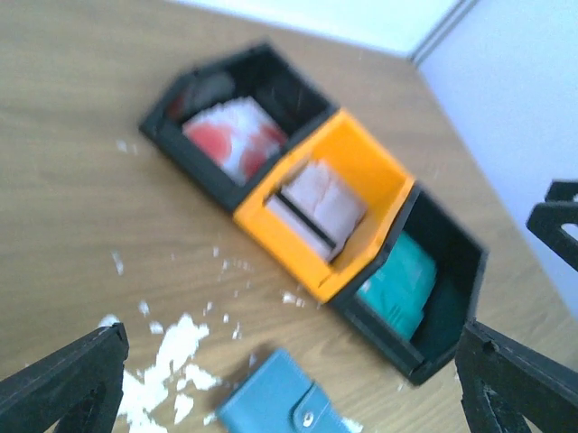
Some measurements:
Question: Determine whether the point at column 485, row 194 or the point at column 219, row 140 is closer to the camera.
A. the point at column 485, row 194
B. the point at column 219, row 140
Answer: B.

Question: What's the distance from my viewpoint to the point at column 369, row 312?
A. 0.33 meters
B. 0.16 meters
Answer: A.

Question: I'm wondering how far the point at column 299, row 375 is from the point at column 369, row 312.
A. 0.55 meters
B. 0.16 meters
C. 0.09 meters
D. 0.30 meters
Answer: C.

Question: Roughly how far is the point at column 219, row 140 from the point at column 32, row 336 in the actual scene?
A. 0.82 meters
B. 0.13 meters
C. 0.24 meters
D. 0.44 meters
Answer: C.

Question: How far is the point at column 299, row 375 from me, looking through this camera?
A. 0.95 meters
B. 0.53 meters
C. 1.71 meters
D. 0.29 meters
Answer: D.

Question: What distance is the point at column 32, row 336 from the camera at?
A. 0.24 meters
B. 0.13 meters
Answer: A.

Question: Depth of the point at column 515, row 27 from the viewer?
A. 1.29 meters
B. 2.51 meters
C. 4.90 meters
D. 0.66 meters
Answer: D.

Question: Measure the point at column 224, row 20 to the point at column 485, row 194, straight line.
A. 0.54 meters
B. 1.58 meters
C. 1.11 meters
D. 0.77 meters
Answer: A.

